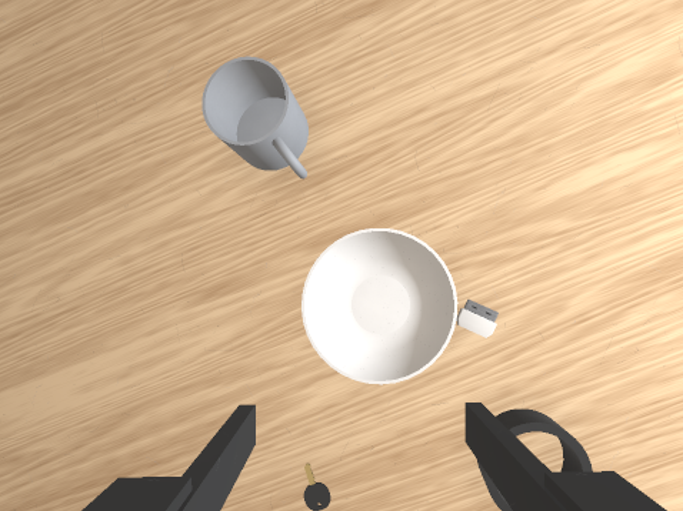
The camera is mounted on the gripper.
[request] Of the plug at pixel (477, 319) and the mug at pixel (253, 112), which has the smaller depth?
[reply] I'd say the plug.
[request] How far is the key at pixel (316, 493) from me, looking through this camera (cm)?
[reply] Its depth is about 42.6 cm.
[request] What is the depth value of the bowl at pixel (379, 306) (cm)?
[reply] I'd say 43.5 cm.
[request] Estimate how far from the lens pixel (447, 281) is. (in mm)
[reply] Its depth is about 391 mm.
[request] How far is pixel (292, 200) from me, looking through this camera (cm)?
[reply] It's 46.6 cm away.
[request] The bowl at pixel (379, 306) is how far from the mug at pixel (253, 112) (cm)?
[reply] They're about 25.5 cm apart.
